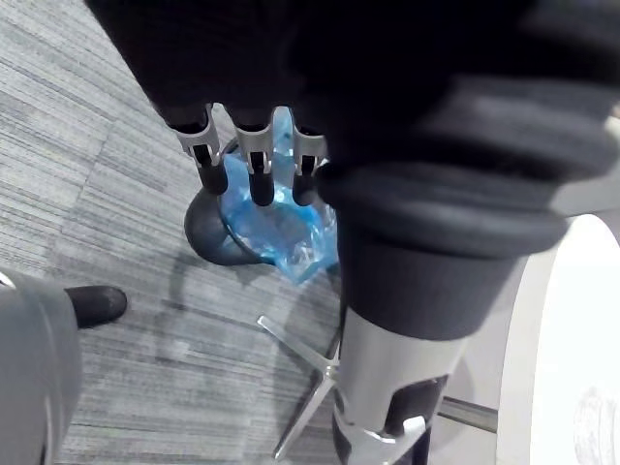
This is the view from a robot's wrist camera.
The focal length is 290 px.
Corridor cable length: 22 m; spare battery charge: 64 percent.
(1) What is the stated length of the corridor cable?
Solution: The stated length of the corridor cable is 22 m.
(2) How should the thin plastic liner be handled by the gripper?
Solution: It should be pinched gently and lifted slowly so that it does not tear.
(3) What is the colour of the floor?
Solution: Streaked grey
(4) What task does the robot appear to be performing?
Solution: Possibly handling a bin liner
(5) how far between the small bin at (206, 230) and the spot at (122, 170)
A rough figure will do.
Solution: 19 cm
